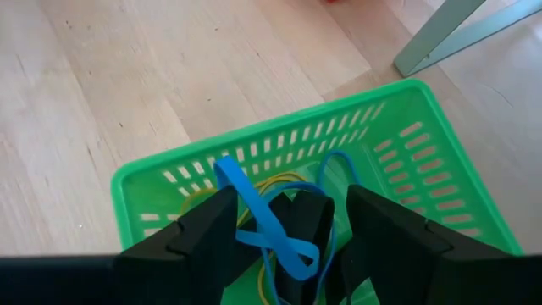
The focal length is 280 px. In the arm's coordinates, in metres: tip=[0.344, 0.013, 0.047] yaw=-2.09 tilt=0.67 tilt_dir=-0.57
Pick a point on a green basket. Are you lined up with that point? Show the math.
Green basket: at (169, 183)
Where the gripper would land, going straight down: (287, 208)
Gap right in the picture ~ -0.059 m
Gap up in the picture ~ 0.011 m
Picture right, in the arm's axes = (cos(yaw), sin(yaw)) = (cos(-2.09), sin(-2.09)) = (-0.496, -0.868)
Picture up, in the arm's axes = (-sin(yaw), cos(yaw)) = (0.868, -0.496)
Move = gap right * picture right + gap up * picture up = -0.059 * (-0.496, -0.868) + 0.011 * (0.868, -0.496) = (0.039, 0.046) m
Target = tip + move = (0.344, 0.013) + (0.039, 0.046) = (0.383, 0.059) m
Length of the move = sqrt(0.039**2 + 0.046**2) = 0.060 m
Lined up (within 0.02 m)? 0.060 >= 0.02, so no
